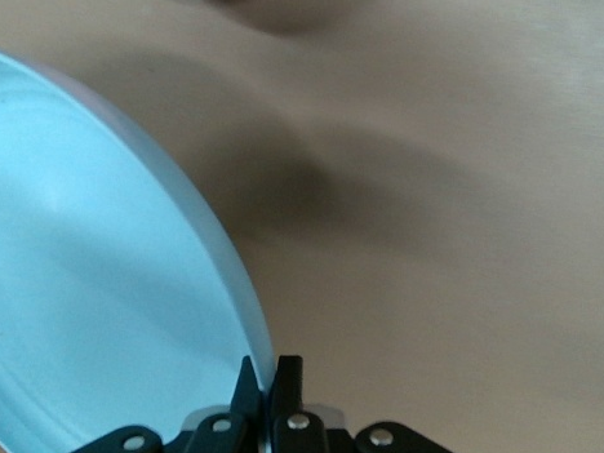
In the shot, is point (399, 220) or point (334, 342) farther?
point (334, 342)

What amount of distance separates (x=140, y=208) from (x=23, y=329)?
0.090 meters

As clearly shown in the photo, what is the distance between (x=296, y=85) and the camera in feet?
0.816

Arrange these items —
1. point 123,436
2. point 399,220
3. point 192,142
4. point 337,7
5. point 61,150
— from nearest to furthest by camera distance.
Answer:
1. point 123,436
2. point 61,150
3. point 337,7
4. point 399,220
5. point 192,142

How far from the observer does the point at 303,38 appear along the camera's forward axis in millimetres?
240

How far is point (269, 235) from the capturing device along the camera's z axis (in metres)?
0.281

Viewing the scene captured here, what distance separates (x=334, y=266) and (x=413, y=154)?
7.5 cm

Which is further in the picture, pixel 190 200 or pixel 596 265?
pixel 596 265

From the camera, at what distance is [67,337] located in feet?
0.663

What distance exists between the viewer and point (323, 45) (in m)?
0.238

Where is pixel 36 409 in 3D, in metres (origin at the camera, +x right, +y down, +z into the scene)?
(-0.109, 0.075, 0.209)

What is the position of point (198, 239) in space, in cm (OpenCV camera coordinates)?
(-2.6, 0.3, 12.8)

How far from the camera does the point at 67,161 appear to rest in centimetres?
16.2

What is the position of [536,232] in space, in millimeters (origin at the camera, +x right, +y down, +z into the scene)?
(112, 3, 236)

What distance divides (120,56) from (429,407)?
262 millimetres

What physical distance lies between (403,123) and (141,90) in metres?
0.147

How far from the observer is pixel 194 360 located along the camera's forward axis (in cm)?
18.3

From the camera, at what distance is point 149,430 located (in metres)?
0.117

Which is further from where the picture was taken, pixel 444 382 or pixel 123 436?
pixel 444 382

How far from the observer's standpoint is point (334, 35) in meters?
0.235

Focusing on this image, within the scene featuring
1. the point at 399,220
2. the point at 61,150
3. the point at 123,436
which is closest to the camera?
the point at 123,436

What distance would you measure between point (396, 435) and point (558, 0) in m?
0.189

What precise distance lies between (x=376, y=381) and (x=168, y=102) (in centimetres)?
19.7
